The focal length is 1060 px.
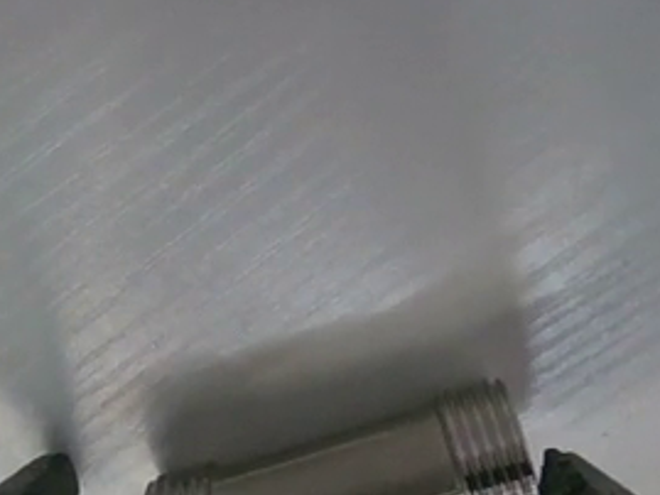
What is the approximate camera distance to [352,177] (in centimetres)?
12.4

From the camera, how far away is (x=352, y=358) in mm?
140

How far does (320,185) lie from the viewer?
124 millimetres

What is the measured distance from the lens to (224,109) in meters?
0.117

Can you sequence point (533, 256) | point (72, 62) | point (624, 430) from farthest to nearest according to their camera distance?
point (624, 430) → point (533, 256) → point (72, 62)

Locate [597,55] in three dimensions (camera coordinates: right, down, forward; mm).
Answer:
(30, -21, 120)

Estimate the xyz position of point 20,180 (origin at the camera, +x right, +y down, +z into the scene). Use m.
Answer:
(-0.034, -0.007, 0.118)

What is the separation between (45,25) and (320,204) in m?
0.037

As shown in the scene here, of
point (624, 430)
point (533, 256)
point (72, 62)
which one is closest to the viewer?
point (72, 62)

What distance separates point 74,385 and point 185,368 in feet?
0.048

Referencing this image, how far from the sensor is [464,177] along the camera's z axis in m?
0.126

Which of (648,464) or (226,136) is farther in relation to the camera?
(648,464)

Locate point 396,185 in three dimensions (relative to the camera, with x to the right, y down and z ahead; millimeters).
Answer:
(8, -7, 126)

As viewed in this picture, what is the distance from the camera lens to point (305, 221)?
127 mm

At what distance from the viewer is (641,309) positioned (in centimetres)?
14.3

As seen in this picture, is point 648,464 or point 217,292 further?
point 648,464

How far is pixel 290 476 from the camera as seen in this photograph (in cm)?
14.2

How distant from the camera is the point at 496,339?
5.59 inches

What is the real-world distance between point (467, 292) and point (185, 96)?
0.149 feet

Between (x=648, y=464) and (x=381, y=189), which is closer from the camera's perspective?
(x=381, y=189)

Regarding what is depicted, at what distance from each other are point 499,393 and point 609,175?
3.4 cm

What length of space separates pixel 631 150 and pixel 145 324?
63 millimetres

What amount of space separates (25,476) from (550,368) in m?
0.072
